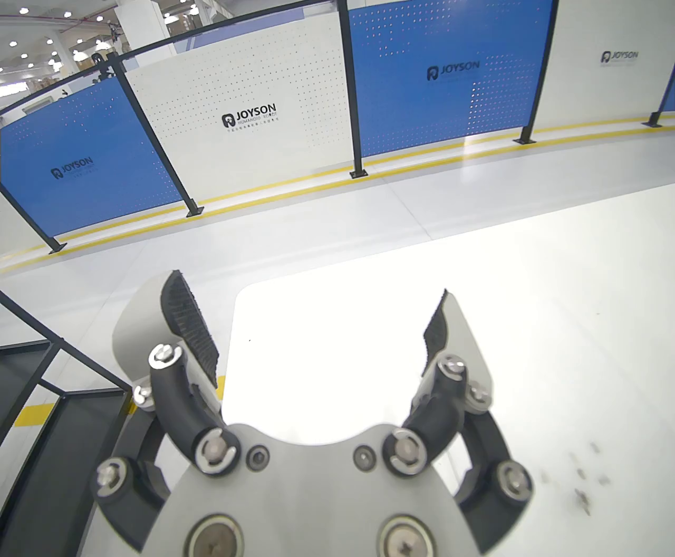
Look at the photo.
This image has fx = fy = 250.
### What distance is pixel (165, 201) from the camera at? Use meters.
2.083 meters

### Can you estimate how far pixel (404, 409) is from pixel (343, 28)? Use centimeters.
207.8 centimeters

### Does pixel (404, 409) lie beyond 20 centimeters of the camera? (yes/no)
Yes

